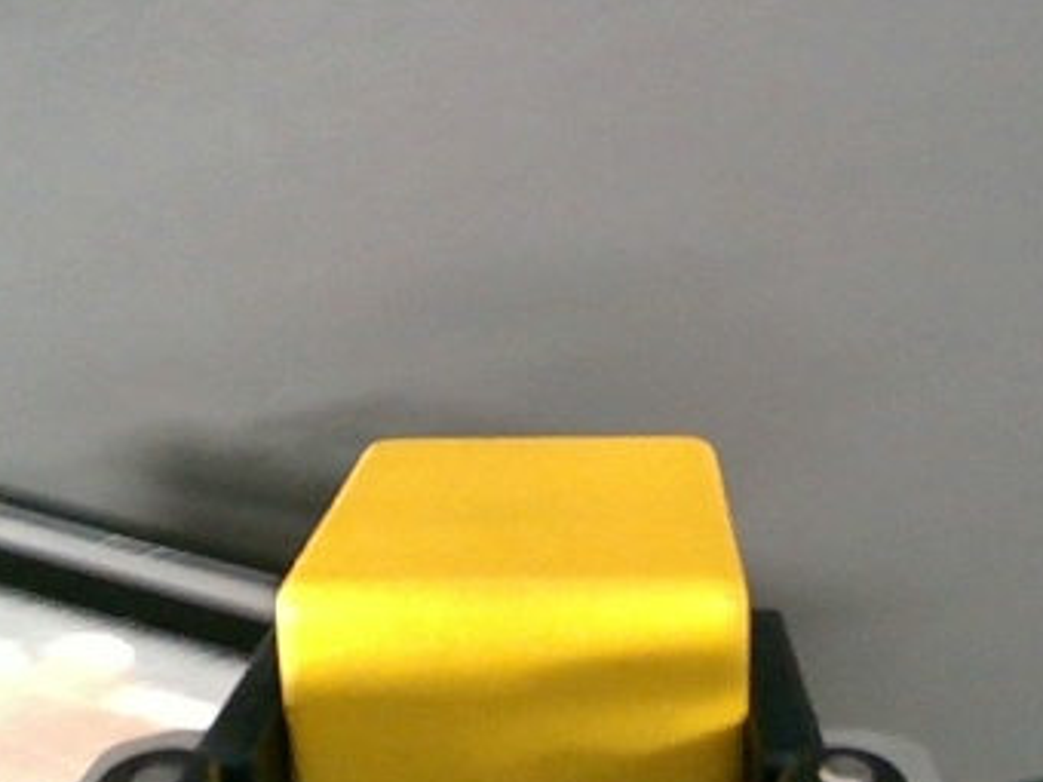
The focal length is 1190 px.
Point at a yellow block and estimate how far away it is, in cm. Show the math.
Pixel: (510, 614)
Opposite edges: (286, 714), (743, 714)
Apparent size = 743 - 286 = 457 px
Physical size ≈ 4.9 cm
Depth = focal length · physical size / apparent size = 1190 · 4.9 / 457 = 12.8 cm
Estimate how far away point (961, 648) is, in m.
0.518
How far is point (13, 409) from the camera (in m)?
0.625
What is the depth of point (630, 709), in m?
0.126
